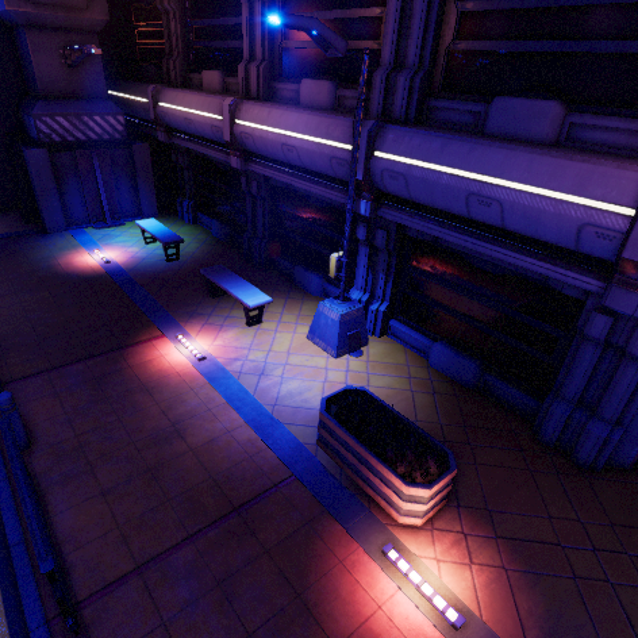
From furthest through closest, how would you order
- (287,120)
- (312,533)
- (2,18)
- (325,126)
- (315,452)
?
(2,18), (287,120), (325,126), (315,452), (312,533)

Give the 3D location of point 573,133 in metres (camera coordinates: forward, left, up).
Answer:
(6.42, -3.70, 2.70)

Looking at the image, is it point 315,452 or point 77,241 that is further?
point 77,241

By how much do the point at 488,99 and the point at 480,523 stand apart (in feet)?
22.0

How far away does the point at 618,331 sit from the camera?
643 cm

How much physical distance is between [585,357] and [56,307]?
11.5 metres

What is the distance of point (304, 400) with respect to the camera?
8.30 m

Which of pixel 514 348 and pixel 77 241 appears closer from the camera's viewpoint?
pixel 514 348

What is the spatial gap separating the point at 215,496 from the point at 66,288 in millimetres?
8328

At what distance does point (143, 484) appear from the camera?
641cm

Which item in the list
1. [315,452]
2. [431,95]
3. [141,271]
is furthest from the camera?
[141,271]

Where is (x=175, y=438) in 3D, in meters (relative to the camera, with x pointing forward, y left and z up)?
(7.25, 2.45, -2.04)

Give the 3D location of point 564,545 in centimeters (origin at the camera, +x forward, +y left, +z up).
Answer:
(602, -340, -315)

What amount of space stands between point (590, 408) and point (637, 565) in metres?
2.29

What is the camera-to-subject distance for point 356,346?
9.82m

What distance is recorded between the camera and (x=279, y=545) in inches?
226

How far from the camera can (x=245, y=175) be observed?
511 inches

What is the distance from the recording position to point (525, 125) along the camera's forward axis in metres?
6.75

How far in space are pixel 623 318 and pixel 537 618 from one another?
418 centimetres

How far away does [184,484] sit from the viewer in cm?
646

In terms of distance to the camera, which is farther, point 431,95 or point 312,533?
point 431,95

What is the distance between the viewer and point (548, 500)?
21.8 feet

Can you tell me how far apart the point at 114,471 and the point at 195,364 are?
2.89m
